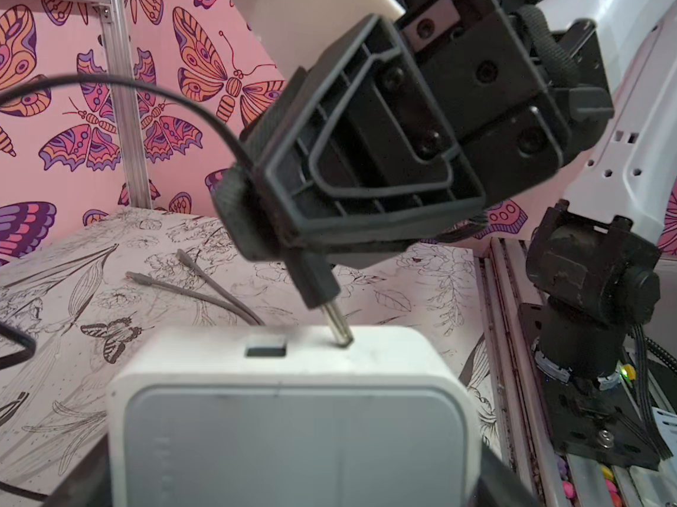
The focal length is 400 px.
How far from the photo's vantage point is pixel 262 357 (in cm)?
8.1

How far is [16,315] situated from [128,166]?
431 mm

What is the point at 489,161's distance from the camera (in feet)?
0.41

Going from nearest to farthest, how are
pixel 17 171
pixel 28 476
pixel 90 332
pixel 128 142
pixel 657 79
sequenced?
pixel 28 476, pixel 657 79, pixel 90 332, pixel 17 171, pixel 128 142

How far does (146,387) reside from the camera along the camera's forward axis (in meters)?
0.07

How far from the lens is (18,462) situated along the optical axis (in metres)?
0.31

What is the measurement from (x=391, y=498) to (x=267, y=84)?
28.21 inches

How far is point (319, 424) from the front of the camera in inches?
2.98

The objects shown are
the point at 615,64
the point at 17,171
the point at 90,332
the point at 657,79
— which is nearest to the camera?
the point at 615,64

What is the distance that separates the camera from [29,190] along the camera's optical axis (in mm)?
611

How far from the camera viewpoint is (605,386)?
1.312 ft

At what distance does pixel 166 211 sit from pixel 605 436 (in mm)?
754

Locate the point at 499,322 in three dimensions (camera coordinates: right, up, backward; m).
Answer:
(0.185, -0.073, -0.507)

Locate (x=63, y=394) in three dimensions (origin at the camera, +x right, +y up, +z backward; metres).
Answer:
(-0.268, -0.127, -0.368)

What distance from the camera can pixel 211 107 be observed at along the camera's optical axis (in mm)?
741

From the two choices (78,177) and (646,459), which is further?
(78,177)

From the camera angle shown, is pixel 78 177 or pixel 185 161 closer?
pixel 78 177

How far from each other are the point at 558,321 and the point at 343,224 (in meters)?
0.38

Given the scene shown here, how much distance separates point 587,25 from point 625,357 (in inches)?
12.78

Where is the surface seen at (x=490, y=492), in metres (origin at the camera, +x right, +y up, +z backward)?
(0.027, -0.040, -0.081)

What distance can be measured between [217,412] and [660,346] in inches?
20.41

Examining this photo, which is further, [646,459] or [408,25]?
[646,459]

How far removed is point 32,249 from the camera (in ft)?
2.07
